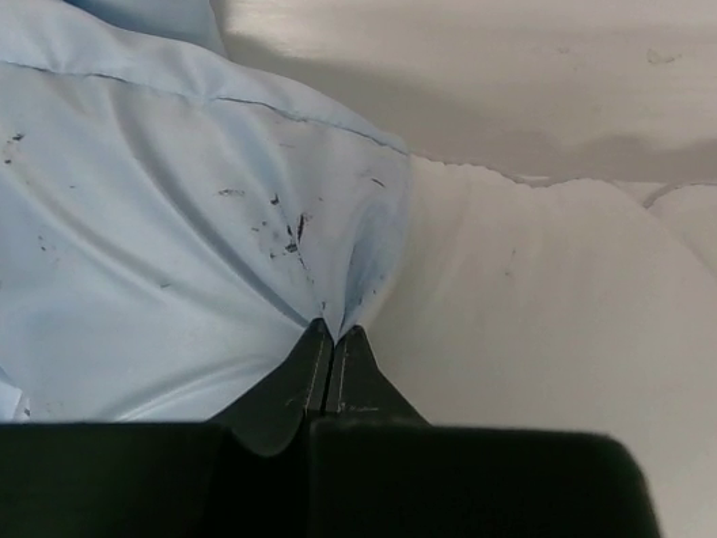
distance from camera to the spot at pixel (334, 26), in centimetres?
Approx. 24.1 centimetres

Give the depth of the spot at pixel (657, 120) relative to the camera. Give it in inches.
Approx. 10.3 inches

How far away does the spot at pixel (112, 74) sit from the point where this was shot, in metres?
Approx. 0.207 metres

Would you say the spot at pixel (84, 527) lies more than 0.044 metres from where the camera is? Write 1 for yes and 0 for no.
0

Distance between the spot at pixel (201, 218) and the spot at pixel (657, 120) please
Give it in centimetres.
Approx. 22.2 centimetres

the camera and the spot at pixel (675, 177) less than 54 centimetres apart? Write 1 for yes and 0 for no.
1

